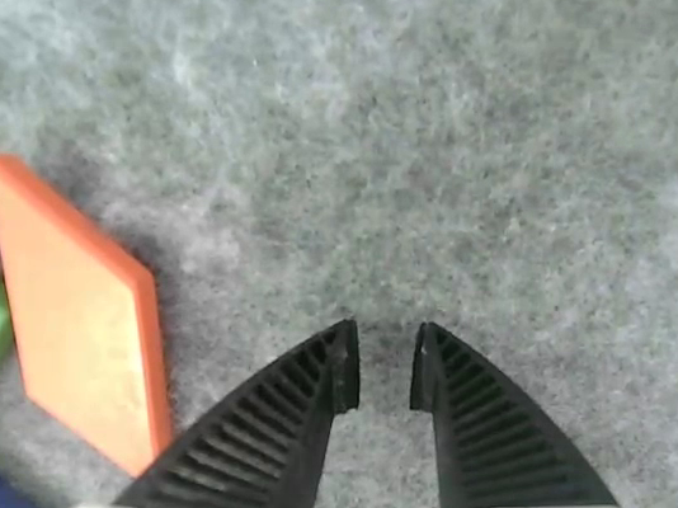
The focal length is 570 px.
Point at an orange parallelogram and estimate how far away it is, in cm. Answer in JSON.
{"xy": [80, 314], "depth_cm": 11.0}
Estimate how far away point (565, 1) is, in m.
0.110
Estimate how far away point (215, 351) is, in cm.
12.3
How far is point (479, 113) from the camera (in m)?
0.115
